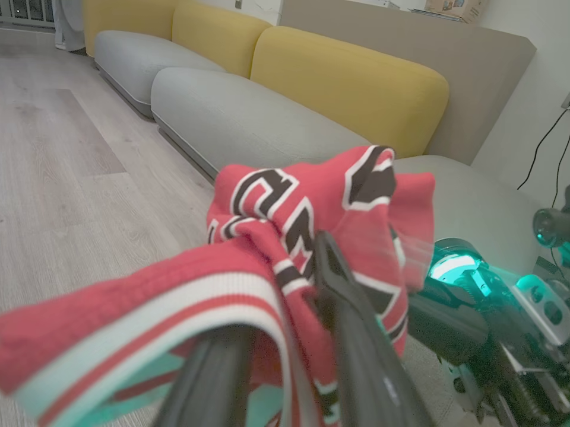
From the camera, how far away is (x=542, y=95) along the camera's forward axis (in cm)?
116.9

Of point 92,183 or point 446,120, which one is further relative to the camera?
point 446,120

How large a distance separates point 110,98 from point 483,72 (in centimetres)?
211.5

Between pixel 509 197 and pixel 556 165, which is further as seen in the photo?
pixel 556 165

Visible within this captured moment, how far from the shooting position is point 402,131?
1203 mm

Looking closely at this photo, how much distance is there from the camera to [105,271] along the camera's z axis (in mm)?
810

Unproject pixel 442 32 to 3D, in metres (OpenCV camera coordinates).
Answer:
(0.714, -0.826, 1.242)

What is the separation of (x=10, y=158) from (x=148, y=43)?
1164 millimetres

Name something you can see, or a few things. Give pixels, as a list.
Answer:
- jersey (301, 214)

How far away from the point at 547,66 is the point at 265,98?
1.246 m

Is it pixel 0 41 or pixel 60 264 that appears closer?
pixel 60 264

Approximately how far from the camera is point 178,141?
1415 millimetres

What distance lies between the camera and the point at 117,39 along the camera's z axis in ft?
6.169

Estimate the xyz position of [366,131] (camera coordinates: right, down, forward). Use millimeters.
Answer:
(372, -381, 1313)

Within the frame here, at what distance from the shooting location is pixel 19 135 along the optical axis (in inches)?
50.60

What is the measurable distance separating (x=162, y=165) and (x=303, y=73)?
0.861 metres

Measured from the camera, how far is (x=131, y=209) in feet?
3.446

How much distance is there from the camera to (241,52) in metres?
1.826
